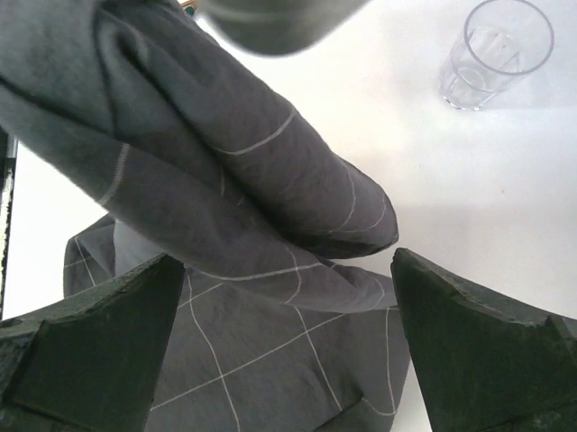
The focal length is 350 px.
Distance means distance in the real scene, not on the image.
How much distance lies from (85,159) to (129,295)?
0.044 meters

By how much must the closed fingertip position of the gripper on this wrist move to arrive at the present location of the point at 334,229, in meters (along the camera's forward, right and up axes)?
(0.032, 0.024, 0.010)

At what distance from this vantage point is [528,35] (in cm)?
34.9

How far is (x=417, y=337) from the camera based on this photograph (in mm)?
122

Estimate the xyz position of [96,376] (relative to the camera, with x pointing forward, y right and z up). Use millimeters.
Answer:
(83, -47, -38)

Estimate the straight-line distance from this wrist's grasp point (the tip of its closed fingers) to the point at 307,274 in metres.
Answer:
0.016

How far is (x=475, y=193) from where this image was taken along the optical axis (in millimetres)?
397

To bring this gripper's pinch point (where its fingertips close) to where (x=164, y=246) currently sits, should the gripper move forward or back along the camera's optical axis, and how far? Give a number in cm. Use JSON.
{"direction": "back", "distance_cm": 4.9}

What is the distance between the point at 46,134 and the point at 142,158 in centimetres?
2.0

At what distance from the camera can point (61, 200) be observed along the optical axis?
15.89 inches

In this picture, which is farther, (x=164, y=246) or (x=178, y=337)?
(x=178, y=337)

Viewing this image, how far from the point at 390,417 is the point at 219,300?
0.212 meters

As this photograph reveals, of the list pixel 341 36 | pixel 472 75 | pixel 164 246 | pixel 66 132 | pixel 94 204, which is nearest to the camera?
pixel 66 132

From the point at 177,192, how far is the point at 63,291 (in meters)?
0.370

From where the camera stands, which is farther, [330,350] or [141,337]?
[330,350]

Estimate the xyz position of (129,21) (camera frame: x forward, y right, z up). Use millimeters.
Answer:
(70, -33, 39)

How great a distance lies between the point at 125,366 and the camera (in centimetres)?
9.8

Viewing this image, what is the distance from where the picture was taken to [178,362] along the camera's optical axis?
368 mm

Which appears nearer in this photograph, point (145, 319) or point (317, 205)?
point (145, 319)

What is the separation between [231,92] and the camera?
0.090m

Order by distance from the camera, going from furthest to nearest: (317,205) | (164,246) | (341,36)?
(341,36)
(317,205)
(164,246)

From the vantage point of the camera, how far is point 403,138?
41.1 centimetres

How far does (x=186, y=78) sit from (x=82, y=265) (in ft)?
1.246

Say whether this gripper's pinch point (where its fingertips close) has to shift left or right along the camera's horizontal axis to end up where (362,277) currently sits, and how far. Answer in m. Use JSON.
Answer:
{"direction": "right", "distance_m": 0.045}

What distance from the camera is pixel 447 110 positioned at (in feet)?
1.365

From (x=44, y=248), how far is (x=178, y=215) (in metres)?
0.391

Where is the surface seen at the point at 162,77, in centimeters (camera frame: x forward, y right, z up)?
(7.7, -2.8, 3.0)
